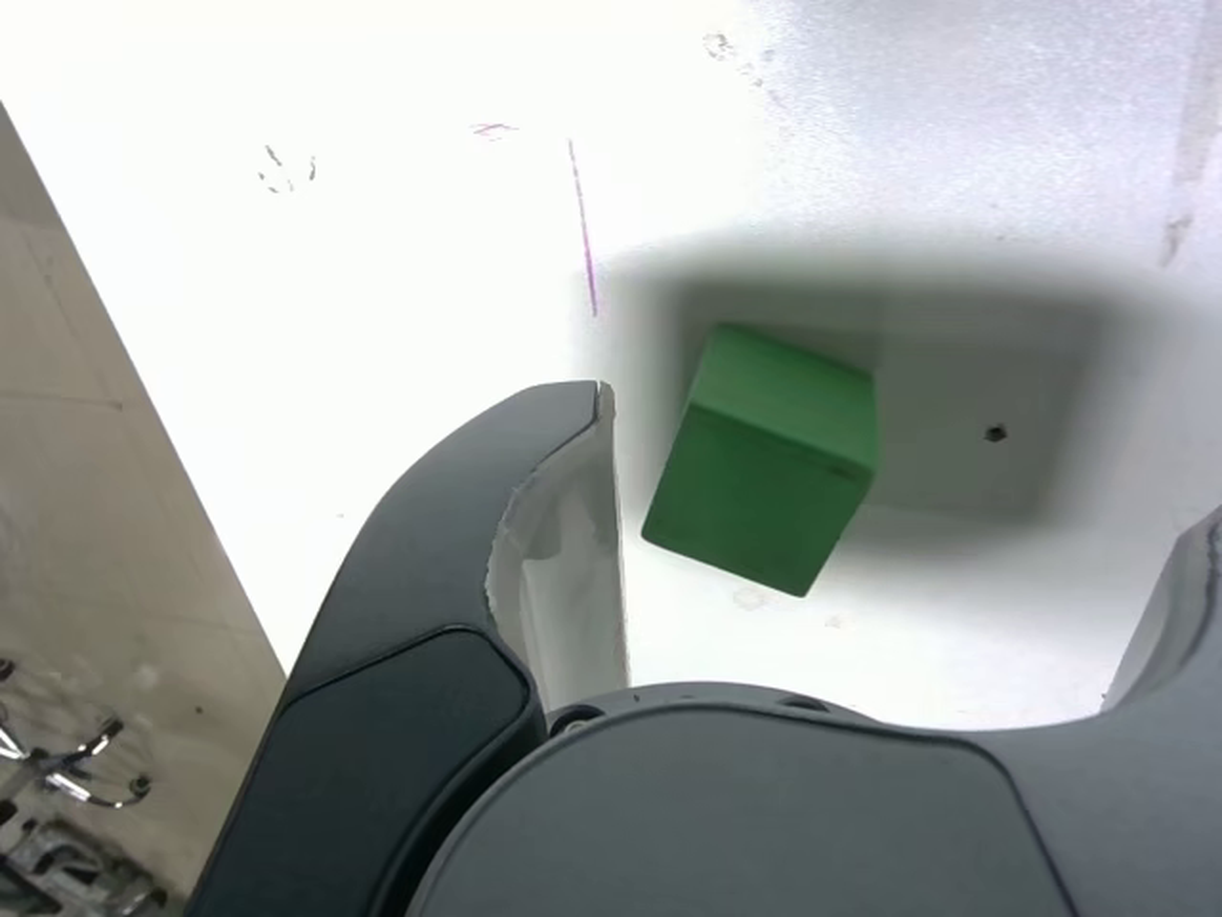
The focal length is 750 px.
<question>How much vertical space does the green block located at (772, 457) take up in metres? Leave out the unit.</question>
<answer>0.041</answer>
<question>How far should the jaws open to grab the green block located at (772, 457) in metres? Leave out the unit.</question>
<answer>0.039</answer>
